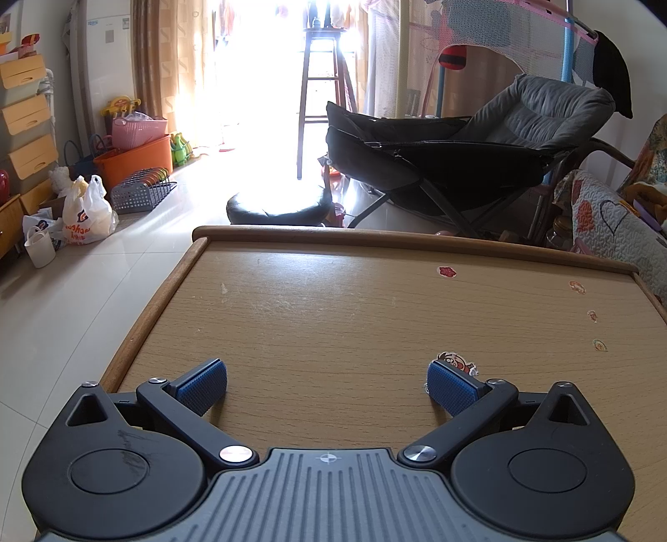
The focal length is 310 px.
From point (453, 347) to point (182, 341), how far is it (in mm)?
165

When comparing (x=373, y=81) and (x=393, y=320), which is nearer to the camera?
(x=393, y=320)

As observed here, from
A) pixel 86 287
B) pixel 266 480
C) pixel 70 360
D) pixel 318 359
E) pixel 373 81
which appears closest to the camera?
pixel 266 480

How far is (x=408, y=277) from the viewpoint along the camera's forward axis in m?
0.231

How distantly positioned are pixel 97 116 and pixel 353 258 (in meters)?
2.638

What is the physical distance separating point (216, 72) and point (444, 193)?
2.646 meters

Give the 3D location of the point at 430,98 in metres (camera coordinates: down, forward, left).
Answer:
(-1.482, 2.018, -0.773)

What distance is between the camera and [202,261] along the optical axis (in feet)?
0.794

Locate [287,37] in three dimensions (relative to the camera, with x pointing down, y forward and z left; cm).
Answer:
(-220.1, 206.1, 37.4)

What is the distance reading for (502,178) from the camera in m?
0.593

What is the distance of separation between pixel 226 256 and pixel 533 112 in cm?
100.0

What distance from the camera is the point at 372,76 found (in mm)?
1534

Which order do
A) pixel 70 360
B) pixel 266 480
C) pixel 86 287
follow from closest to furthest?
pixel 266 480 < pixel 70 360 < pixel 86 287

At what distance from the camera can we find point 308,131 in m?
1.723

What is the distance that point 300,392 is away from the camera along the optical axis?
15.4 centimetres

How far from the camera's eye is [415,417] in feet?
0.468

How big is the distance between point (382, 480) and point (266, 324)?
0.146m

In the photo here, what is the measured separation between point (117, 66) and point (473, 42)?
262.9cm

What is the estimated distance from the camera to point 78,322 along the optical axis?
78.1cm

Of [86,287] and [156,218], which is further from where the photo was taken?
[156,218]

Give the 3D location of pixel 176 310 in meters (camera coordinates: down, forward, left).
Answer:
(0.014, 0.197, 0.105)

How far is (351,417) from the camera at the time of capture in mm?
143

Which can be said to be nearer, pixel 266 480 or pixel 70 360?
pixel 266 480
